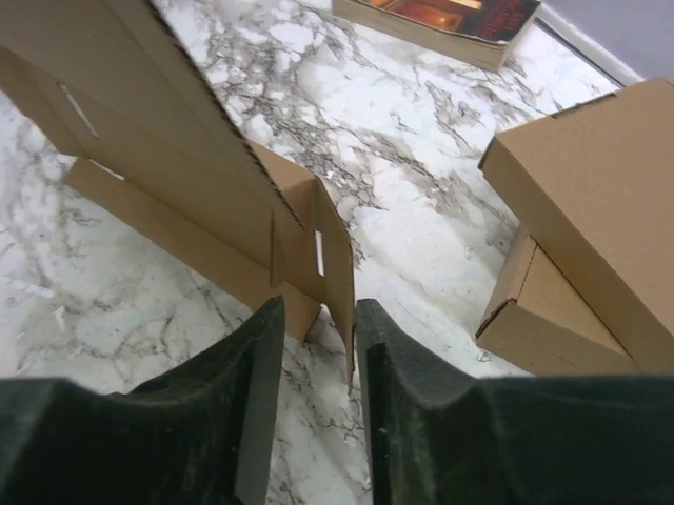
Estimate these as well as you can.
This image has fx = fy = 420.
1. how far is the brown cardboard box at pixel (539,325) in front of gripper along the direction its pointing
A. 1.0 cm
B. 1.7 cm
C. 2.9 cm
C
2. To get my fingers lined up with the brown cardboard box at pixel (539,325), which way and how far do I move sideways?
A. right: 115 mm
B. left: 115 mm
A
